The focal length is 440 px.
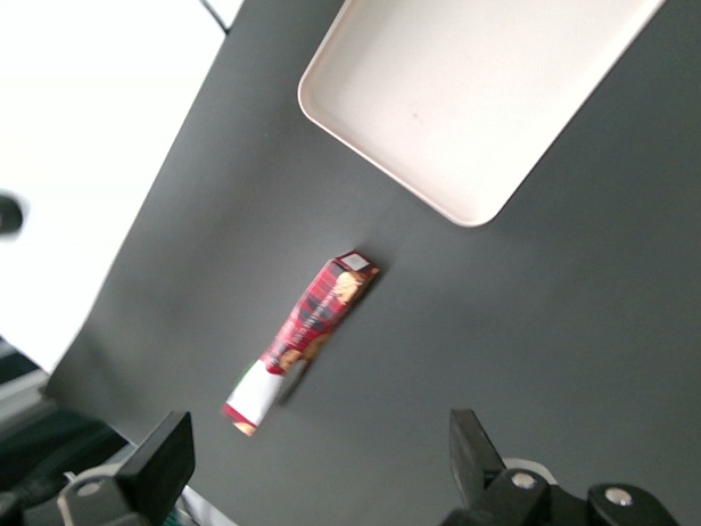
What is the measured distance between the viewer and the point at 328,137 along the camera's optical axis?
516 mm

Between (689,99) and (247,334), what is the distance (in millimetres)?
549

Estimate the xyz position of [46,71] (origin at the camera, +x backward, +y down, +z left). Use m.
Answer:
(-0.593, -0.257, 0.409)

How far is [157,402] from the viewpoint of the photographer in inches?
24.62

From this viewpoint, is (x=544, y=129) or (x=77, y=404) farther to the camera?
(x=77, y=404)

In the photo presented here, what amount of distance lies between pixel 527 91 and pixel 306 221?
281 millimetres

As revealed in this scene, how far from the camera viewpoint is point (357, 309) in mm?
539

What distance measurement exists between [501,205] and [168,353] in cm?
47.5

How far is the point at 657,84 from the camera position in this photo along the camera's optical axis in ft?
1.423

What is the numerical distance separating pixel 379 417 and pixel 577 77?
441 mm

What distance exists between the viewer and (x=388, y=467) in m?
0.559

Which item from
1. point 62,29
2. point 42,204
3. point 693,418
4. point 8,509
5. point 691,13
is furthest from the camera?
point 42,204

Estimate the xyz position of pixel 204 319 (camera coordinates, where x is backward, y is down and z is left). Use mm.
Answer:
(-591, 76, 196)

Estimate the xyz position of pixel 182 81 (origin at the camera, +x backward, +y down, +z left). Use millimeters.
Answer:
(-549, -225, 209)

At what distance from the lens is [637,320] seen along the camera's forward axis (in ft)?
1.536

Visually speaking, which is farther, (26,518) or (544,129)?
(544,129)

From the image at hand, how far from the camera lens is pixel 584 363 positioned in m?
0.487

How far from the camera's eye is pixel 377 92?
0.494m

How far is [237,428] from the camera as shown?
60.3cm

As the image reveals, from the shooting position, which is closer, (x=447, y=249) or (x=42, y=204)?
(x=447, y=249)

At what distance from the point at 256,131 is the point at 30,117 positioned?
34.0 centimetres

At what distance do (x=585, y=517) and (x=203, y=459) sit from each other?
63.0 cm

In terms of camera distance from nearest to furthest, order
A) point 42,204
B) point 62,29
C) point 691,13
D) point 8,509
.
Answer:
point 8,509 → point 691,13 → point 62,29 → point 42,204
